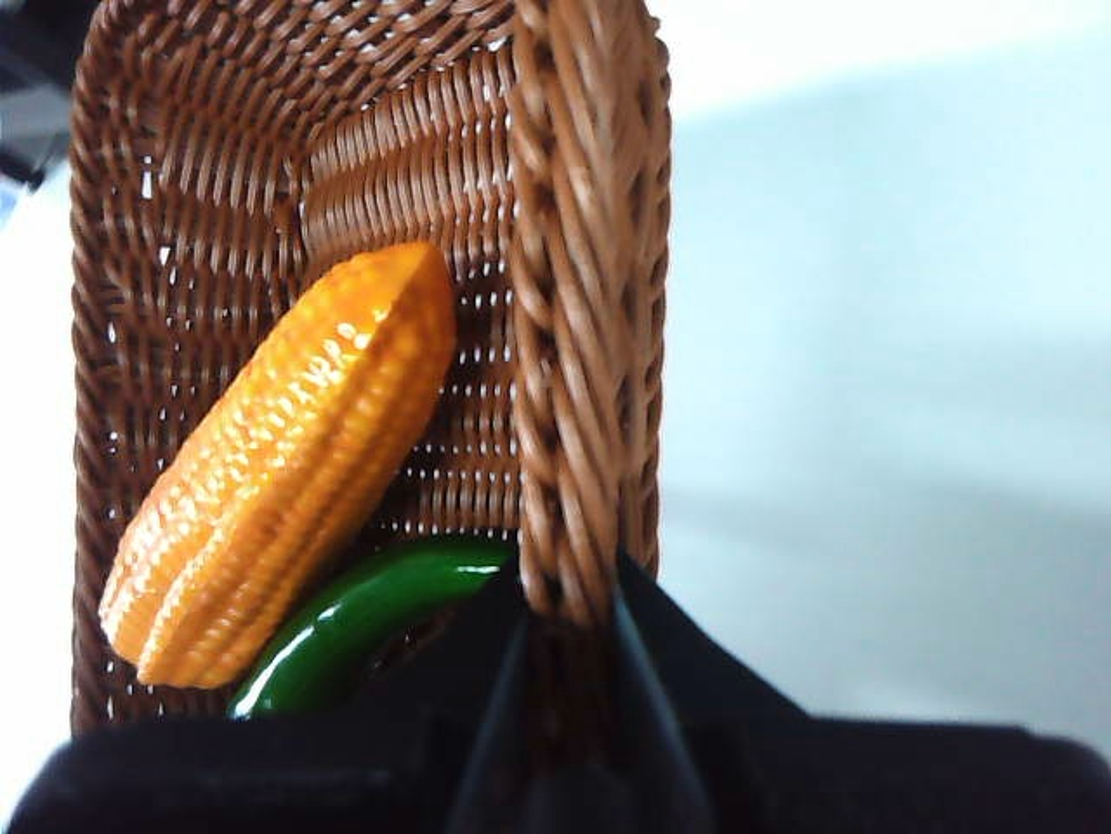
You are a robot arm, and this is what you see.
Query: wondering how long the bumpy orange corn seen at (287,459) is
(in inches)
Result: 4.9
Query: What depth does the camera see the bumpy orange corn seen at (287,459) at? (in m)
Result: 0.170
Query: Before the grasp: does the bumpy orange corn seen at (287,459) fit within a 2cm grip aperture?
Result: No.
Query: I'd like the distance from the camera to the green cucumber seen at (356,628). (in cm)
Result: 17.8
